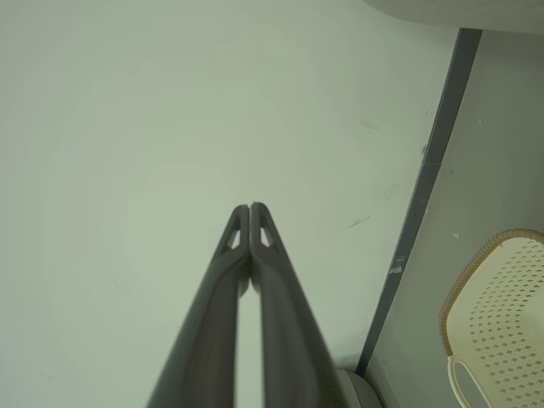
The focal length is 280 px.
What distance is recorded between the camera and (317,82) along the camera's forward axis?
522 mm

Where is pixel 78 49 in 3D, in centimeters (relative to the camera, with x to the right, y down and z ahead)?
(-29.7, -24.0, 39.3)

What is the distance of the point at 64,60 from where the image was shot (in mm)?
396

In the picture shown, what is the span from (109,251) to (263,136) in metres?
0.451

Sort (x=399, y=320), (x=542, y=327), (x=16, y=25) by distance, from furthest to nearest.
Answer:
(x=399, y=320), (x=542, y=327), (x=16, y=25)

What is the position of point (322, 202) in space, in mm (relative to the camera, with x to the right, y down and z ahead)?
(120, -4, 694)

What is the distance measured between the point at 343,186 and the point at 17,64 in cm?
65.5

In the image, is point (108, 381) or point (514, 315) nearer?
point (514, 315)

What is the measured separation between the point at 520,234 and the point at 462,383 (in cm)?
52.9

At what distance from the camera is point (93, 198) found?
544mm

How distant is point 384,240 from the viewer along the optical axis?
0.816m

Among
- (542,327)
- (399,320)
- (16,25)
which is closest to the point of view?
(16,25)

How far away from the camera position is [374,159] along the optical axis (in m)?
0.648

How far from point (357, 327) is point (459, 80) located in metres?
0.861

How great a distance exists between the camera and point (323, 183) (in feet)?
2.164

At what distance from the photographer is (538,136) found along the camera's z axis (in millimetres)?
470

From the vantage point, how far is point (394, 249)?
848 millimetres

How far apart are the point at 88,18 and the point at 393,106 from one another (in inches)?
21.78

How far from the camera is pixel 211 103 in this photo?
1.634ft

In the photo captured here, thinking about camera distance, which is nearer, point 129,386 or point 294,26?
point 294,26

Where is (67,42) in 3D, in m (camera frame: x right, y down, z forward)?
(-0.308, -0.246, 0.384)

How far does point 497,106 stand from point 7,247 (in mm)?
1021

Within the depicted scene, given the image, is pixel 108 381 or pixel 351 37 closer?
pixel 351 37
